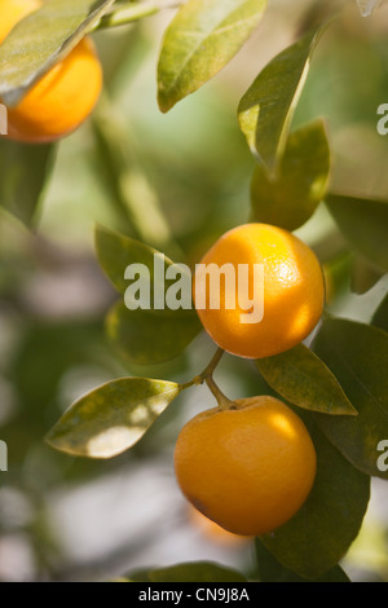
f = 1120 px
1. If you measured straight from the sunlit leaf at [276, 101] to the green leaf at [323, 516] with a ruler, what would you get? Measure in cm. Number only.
12.1
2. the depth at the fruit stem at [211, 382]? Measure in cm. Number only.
33.9
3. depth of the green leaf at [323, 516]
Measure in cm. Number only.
33.0
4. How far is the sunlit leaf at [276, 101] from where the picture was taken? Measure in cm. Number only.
30.2
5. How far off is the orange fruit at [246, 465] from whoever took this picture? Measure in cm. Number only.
31.2
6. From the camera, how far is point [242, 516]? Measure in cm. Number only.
31.4
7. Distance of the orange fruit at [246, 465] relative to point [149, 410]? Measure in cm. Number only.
3.4
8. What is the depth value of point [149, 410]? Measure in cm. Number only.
32.7
